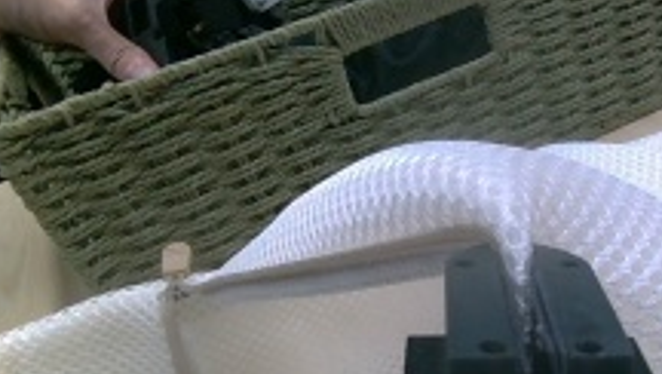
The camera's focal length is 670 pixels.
Estimate the camera's range to pixel (4, 32). (in inches) Answer: 16.9 inches.
How far back from the lens is pixel (19, 243)? (in inches) Answer: 18.6 inches.
Tell me the distance between the camera and pixel (173, 366). (in inches) Answer: 7.0 inches.
Pixel (173, 366) and pixel (19, 243): distance? (in inches) Answer: 13.2 inches.
I need to know which is nearer the camera, pixel (87, 114) or pixel (378, 268). Answer: Pixel (378, 268).
Please tell me the depth of pixel (145, 329) as seen from the camera. (in inches) Answer: 7.1 inches.
Pixel (498, 19): more than 30 inches from the lens or not? Yes or no? Answer: No.
